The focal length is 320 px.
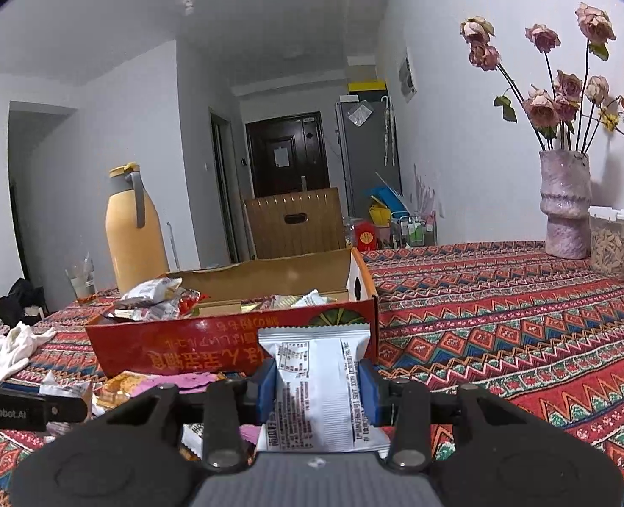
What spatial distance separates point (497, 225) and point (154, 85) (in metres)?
3.109

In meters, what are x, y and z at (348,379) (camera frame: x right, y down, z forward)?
(0.015, 0.053, 0.125)

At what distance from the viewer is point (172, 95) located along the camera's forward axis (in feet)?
8.373

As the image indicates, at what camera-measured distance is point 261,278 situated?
19.77 inches

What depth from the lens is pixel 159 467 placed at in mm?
45

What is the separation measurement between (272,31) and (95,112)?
2.071 m

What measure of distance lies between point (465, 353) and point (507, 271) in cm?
31.1

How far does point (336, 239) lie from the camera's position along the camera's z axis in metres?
1.301

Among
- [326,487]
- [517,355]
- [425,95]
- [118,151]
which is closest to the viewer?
[326,487]

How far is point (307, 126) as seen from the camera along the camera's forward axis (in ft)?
15.460

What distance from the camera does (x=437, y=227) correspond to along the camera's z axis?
2.014m

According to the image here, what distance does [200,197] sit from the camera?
3.027m

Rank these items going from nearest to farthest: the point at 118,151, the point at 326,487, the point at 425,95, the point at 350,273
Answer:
the point at 326,487 → the point at 350,273 → the point at 425,95 → the point at 118,151

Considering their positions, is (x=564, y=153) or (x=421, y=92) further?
(x=421, y=92)

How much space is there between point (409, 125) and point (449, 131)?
926mm

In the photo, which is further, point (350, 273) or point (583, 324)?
point (350, 273)

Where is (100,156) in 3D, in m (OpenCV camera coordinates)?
(-2.216, -1.102, 2.678)

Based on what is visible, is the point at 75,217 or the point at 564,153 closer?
the point at 564,153

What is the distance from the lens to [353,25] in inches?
102.57

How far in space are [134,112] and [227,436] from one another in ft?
11.204

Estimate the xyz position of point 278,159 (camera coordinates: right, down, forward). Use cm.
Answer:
(-53.0, -150.4, 486.0)

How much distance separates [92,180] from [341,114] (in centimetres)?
269.0

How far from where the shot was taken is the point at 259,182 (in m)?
4.939
